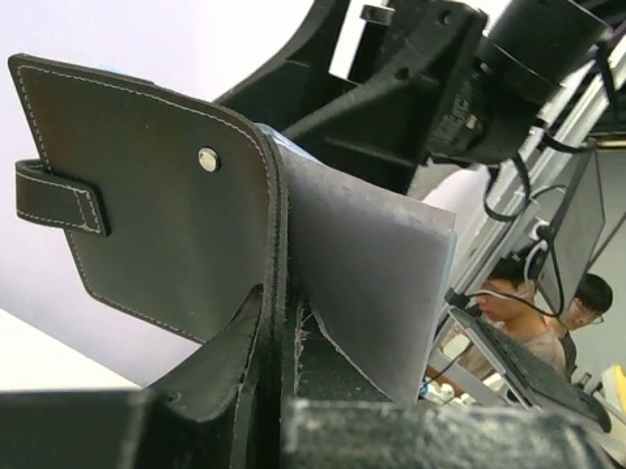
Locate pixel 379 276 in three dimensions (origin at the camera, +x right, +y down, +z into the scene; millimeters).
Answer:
(16, 10, 124)

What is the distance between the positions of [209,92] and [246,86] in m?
0.546

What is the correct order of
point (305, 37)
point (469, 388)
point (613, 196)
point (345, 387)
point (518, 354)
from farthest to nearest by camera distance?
point (613, 196) > point (469, 388) > point (518, 354) > point (305, 37) > point (345, 387)

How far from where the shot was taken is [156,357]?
84.3 cm

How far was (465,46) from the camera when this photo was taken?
0.230m

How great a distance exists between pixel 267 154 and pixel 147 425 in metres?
0.096

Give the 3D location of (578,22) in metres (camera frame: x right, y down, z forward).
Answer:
(0.145, -0.115, 0.283)

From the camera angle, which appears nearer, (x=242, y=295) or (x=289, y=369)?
(x=289, y=369)

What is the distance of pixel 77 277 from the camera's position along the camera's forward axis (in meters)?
0.814

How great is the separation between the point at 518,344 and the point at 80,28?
0.822 meters

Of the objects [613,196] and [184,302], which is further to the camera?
[613,196]

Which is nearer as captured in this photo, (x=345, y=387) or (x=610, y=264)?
(x=345, y=387)

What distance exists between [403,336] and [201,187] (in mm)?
72

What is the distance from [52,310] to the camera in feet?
2.677

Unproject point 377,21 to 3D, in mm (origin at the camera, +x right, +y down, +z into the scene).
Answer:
(36, -120, 291)

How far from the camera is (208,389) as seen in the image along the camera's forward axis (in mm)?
76

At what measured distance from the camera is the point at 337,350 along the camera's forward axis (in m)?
0.096

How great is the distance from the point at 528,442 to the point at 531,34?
1.010 ft

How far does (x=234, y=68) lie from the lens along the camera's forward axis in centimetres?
79.7

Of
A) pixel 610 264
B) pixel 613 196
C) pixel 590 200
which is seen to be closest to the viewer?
pixel 590 200

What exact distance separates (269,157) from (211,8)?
29.38 inches

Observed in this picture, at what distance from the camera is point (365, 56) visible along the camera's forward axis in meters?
0.306

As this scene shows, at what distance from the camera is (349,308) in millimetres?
133
